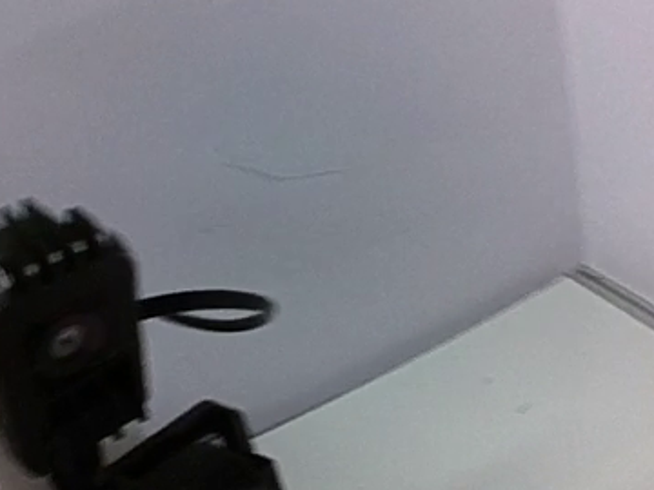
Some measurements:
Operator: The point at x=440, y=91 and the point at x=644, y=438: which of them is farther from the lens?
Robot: the point at x=440, y=91
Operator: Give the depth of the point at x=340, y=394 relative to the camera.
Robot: about 28.1in
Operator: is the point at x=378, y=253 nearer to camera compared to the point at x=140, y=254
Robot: no
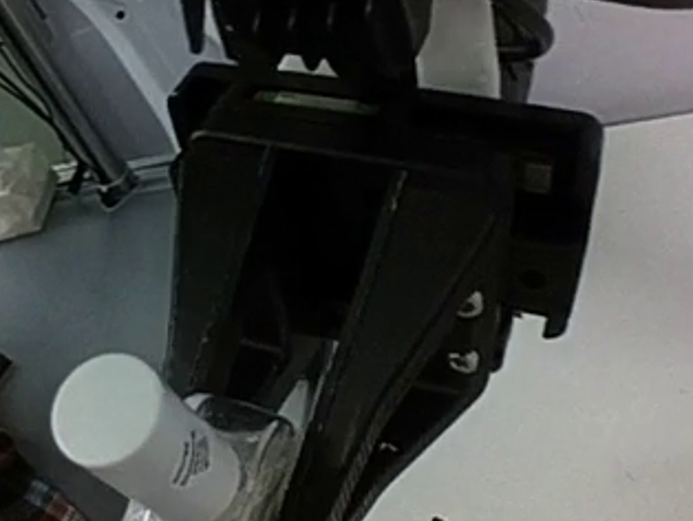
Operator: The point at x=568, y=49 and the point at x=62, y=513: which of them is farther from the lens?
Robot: the point at x=568, y=49
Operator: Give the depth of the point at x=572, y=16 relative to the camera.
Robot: about 25.0in
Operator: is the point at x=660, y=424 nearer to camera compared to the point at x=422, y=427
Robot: no
